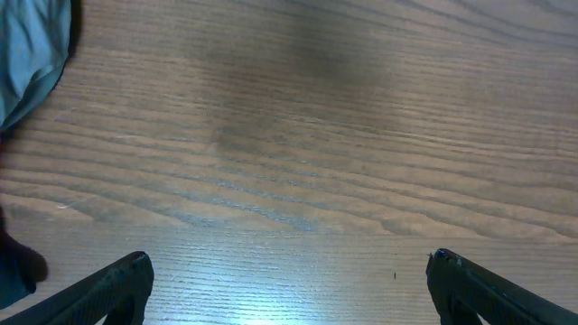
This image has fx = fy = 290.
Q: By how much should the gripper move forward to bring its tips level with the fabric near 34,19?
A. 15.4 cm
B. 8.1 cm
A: A.
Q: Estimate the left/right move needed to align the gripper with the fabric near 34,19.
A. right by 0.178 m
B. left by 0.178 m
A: B.
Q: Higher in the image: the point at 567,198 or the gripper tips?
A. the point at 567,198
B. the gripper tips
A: A.
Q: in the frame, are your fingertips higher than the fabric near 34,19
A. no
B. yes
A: A.
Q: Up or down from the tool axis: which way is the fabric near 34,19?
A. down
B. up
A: B.
